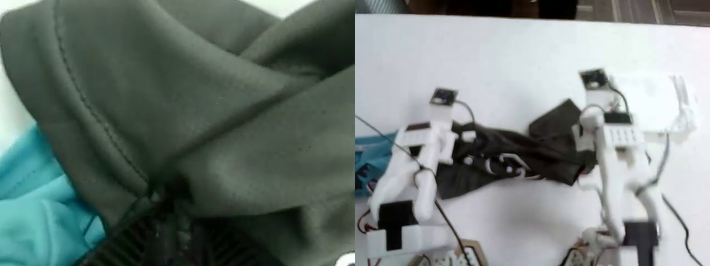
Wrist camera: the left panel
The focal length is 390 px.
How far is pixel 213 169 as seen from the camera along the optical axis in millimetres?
108

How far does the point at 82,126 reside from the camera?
0.13m

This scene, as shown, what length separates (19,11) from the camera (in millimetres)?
133

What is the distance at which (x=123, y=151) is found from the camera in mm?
128

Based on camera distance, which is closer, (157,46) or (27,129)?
(157,46)

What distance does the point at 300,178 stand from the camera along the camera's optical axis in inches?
4.09

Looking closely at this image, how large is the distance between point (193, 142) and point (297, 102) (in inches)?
1.24

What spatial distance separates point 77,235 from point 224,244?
0.05m

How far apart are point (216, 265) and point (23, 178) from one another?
78 millimetres

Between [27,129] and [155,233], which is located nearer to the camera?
[155,233]

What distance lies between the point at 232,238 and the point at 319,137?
3.7cm

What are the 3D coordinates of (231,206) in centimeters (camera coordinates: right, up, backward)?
(1.5, -2.1, -10.7)

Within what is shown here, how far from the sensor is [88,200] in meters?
0.13

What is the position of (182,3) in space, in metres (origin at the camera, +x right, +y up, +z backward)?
(0.002, 0.039, -0.121)

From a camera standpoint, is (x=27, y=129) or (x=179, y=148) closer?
(x=179, y=148)

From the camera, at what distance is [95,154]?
0.13 m

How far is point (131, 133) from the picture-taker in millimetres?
125

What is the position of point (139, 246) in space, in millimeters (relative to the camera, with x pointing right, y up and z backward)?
(-11, -31, -105)

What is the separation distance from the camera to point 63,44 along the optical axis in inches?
5.02

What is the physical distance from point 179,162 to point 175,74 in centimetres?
2.6

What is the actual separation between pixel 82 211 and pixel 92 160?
1.9 centimetres
